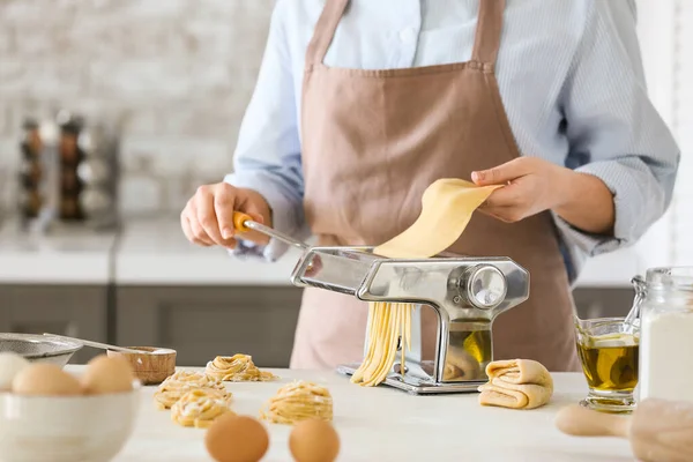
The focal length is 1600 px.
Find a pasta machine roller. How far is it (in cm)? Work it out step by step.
Position in the image: (425, 290)
Edge pixels: (245, 225), (492, 336)
Apparent span = sqrt((492 - 245)^2 + (336 - 225)^2) = 271 px
Actual span ≈ 26.7 cm
Depth = focal length * actual span / apparent span = 1600 * 26.7 / 271 = 157.6 cm
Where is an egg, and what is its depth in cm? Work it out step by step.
Position in the image: (45, 381)
Edge pixels: (14, 379), (79, 384)
Apparent span = sqrt((79 - 14)^2 + (384 - 379)^2) = 65 px
Actual span ≈ 4.8 cm
Depth = focal length * actual span / apparent span = 1600 * 4.8 / 65 = 118.2 cm
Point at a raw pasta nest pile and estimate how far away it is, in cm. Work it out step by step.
Position in the image: (185, 386)
Edge pixels: (154, 394), (220, 380)
Apparent span = sqrt((220 - 154)^2 + (394 - 380)^2) = 67 px
Actual span ≈ 6.2 cm
Depth = focal length * actual span / apparent span = 1600 * 6.2 / 67 = 148.1 cm
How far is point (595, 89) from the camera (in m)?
1.872
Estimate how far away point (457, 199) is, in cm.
159.6
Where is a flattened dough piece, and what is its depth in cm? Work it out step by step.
Position in the image: (438, 220)
Edge pixels: (393, 258), (501, 185)
Apparent span = sqrt((501 - 393)^2 + (258 - 185)^2) = 130 px
Actual span ≈ 13.1 cm
Depth = focal length * actual span / apparent span = 1600 * 13.1 / 130 = 161.2 cm
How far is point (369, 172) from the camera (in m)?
1.914
